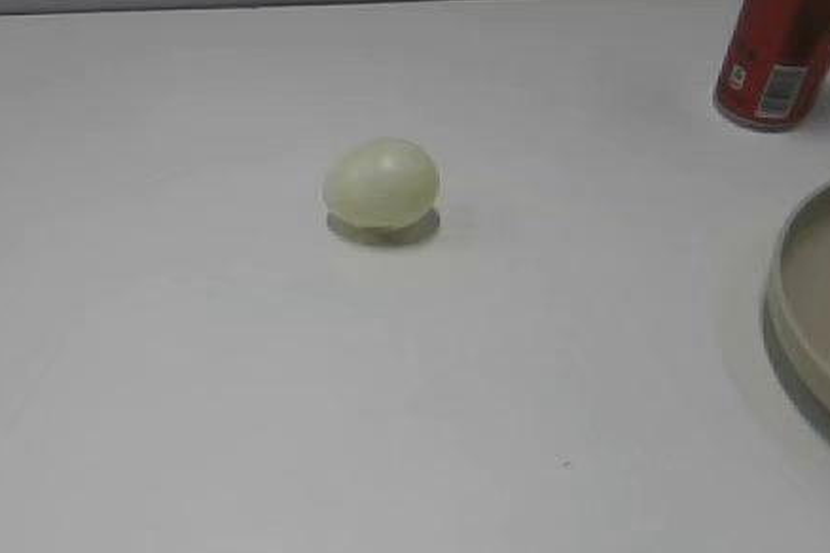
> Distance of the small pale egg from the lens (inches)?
17.9
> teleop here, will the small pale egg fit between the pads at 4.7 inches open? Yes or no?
yes
